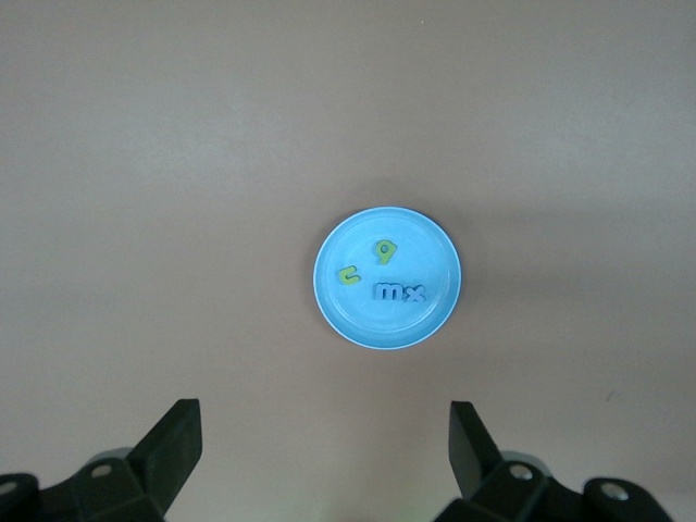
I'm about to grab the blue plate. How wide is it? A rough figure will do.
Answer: 20 centimetres
